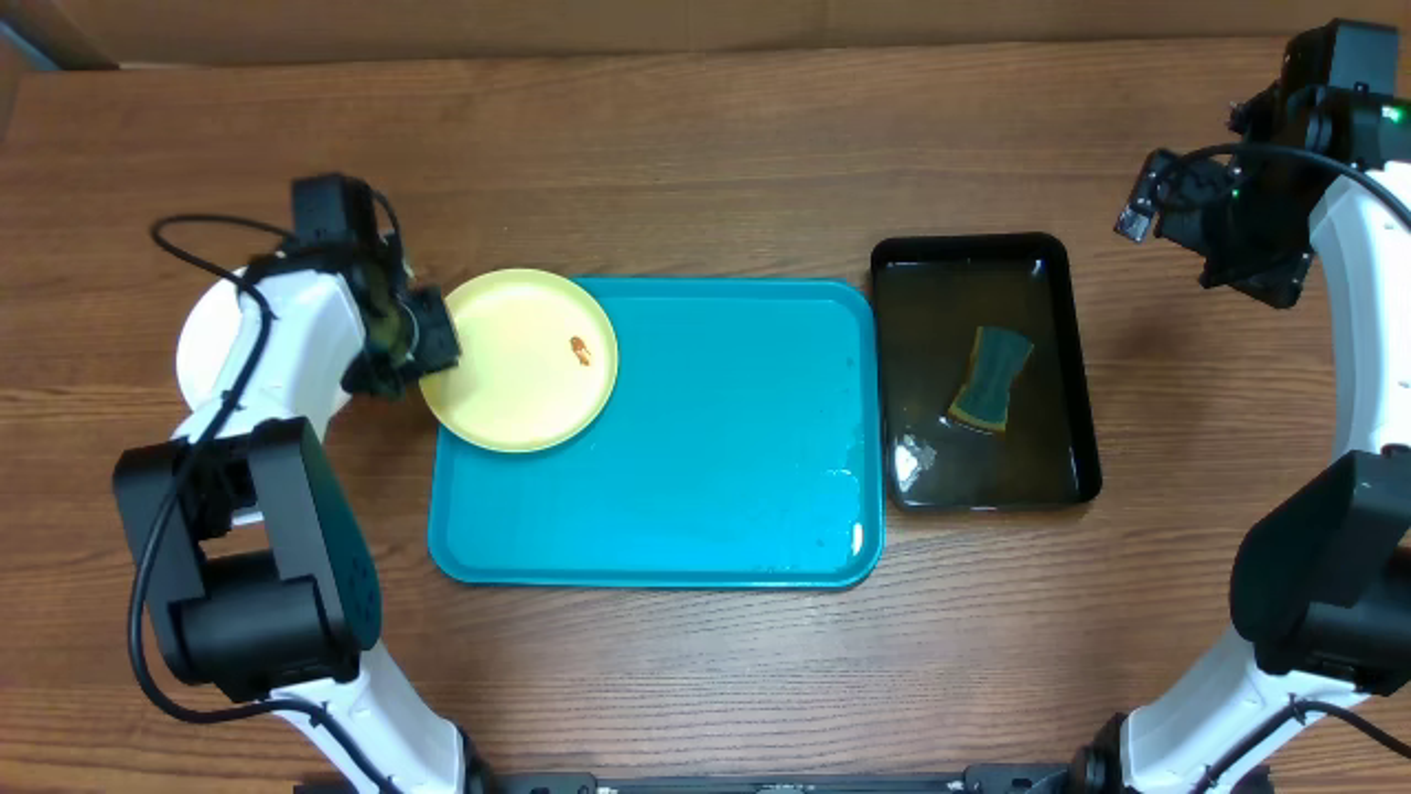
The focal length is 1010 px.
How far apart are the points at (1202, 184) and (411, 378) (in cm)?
63.1
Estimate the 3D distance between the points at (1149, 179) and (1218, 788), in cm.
42.0
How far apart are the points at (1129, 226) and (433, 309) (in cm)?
55.2
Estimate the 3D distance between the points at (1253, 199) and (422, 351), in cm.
62.6
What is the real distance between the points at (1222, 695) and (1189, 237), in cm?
32.5
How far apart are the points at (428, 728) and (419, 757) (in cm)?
2.8
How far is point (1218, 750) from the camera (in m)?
0.59
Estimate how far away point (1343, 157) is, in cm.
53.7
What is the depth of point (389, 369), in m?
0.82
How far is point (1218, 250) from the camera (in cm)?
71.4
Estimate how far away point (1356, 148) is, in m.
0.53
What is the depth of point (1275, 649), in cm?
50.4
